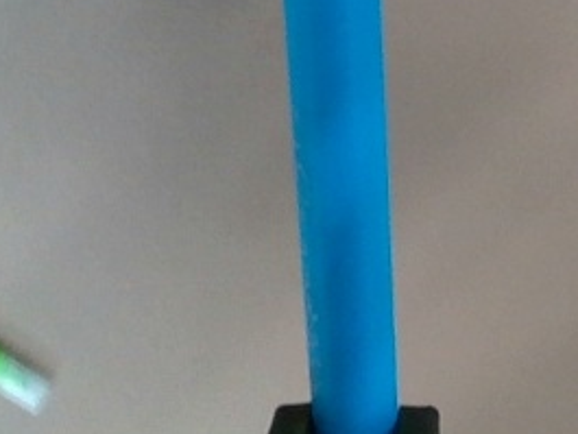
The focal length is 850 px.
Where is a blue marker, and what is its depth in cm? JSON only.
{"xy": [339, 121], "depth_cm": 12.9}
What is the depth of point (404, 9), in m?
0.36
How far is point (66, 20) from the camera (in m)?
0.34
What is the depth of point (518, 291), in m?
0.48
